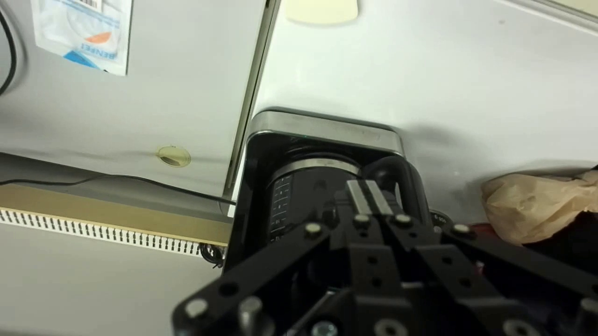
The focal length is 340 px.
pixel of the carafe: (311, 196)
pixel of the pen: Not found
